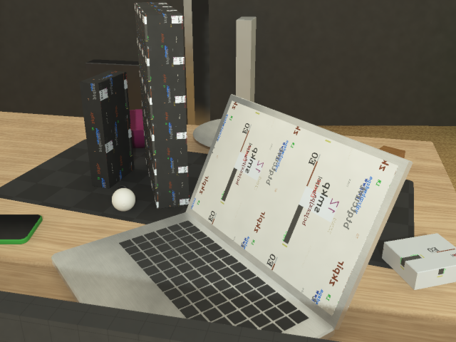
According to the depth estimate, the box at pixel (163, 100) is 732mm from the camera.
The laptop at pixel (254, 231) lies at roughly 647mm from the camera.
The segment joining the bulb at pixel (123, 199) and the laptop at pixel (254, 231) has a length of 237mm.
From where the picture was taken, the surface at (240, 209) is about 675mm away.
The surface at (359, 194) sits 537mm from the camera.
